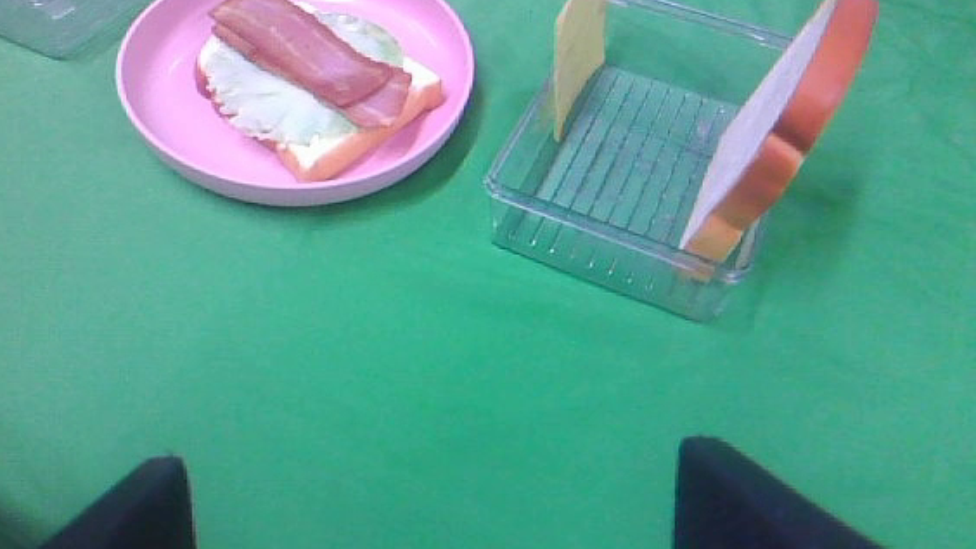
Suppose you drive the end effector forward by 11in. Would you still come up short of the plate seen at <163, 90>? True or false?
True.

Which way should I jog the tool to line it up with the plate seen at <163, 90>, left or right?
Left.

